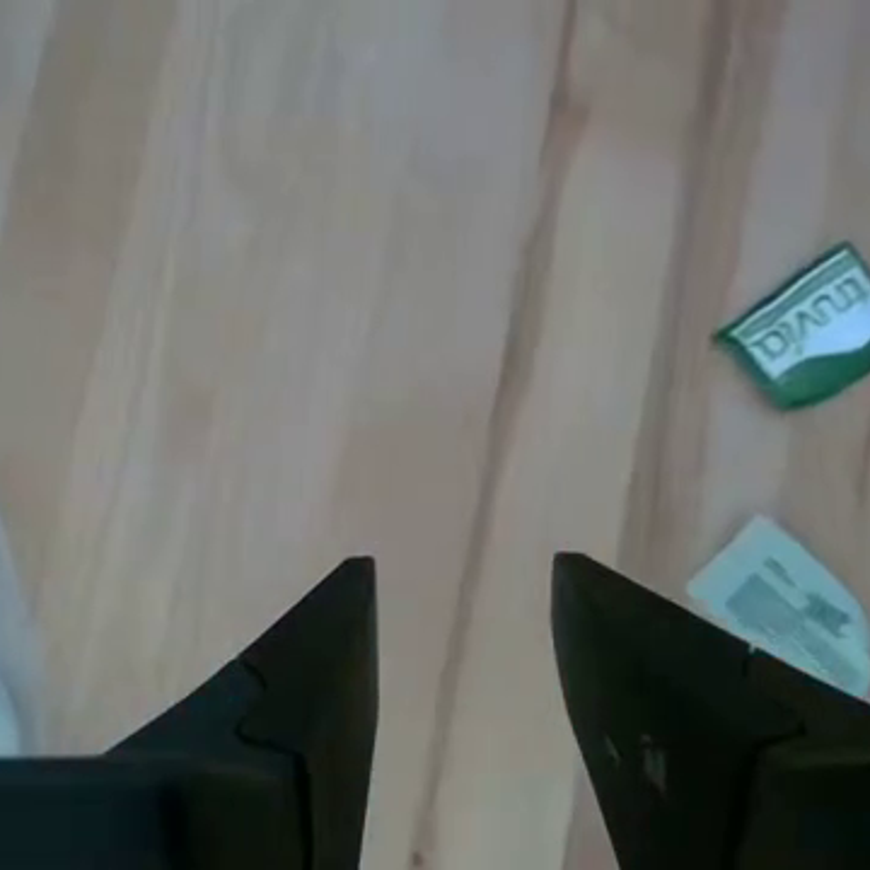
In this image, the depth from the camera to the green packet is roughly 24.7 cm.
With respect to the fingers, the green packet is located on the right.
